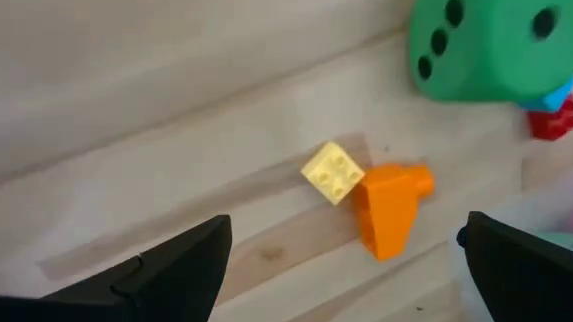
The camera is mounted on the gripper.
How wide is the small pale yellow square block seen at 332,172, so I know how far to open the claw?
3 centimetres

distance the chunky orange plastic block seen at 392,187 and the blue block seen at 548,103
15 centimetres

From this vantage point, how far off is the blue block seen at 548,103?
25 centimetres

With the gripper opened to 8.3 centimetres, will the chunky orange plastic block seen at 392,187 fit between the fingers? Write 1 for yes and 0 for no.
1

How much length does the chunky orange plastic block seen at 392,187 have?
7 centimetres

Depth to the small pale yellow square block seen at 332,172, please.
23 centimetres

